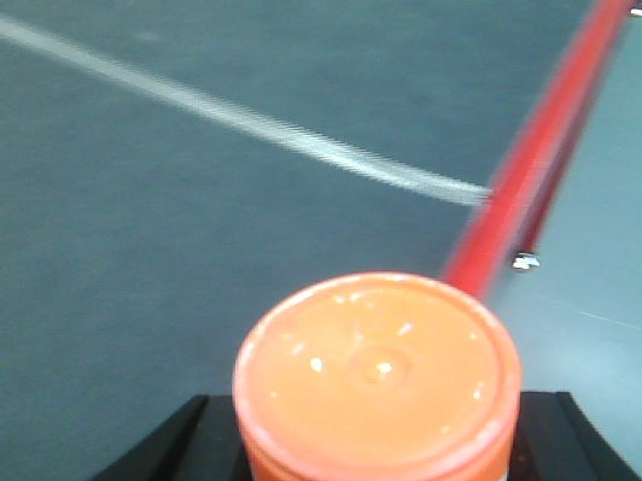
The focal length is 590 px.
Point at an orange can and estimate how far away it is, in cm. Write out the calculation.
Location: (378, 374)
Edges: (238, 425), (515, 425)
Apparent size = 515 − 238 = 277 px
Actual size ≈ 4.2 cm
Distance from the camera = focal length × actual size ÷ apparent size = 590 × 4.2 ÷ 277 = 8.9 cm
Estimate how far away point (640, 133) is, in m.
2.057
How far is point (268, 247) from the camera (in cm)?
53.8
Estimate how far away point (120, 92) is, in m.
0.683
